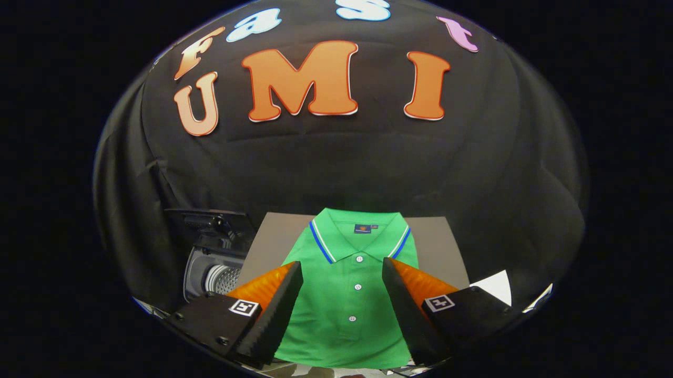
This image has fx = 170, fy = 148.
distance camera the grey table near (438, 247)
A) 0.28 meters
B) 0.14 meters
A
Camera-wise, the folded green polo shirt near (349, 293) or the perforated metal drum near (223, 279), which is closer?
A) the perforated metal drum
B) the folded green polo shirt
B
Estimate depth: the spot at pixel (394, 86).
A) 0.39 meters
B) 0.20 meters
A
